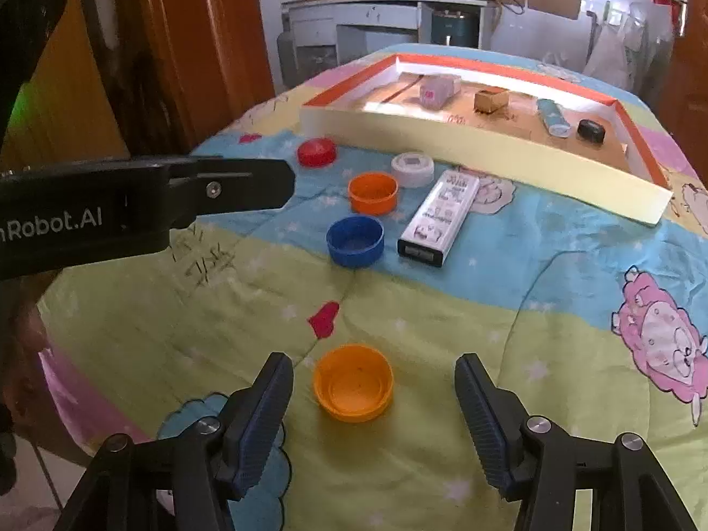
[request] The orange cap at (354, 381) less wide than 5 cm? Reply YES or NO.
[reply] YES
